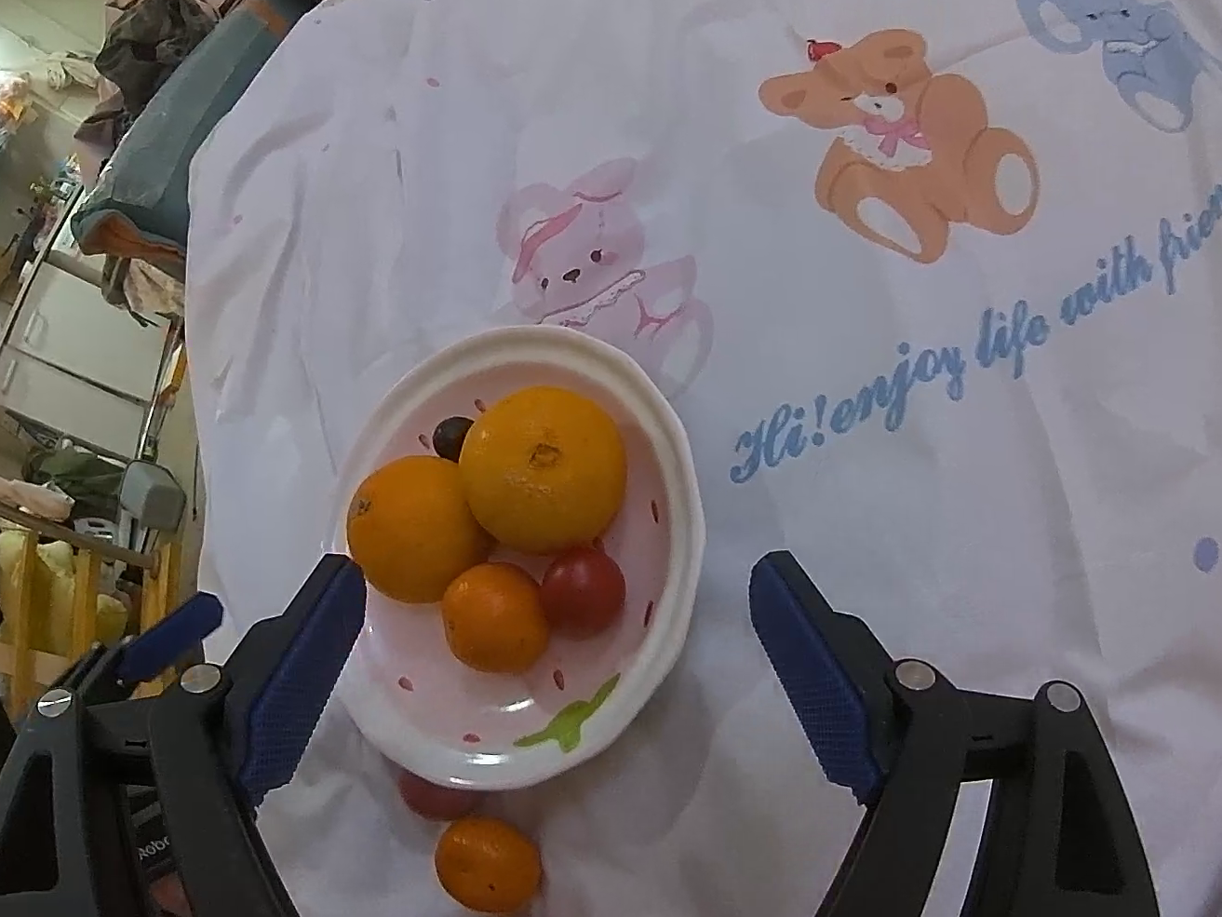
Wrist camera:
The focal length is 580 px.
Input: Does the red tomato at pixel (x=582, y=593) measure less than 2 inches from side to side?
A) Yes
B) No
Output: A)
Input: How far is the wrinkled white sheet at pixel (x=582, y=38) from me, looking through this camera?
A) 25.1 inches
B) 13.1 inches
Output: B)
Input: Camera distance of the smaller orange at pixel (x=489, y=866)?
A) 10.4 inches
B) 4.0 inches
C) 6.5 inches
Output: C)
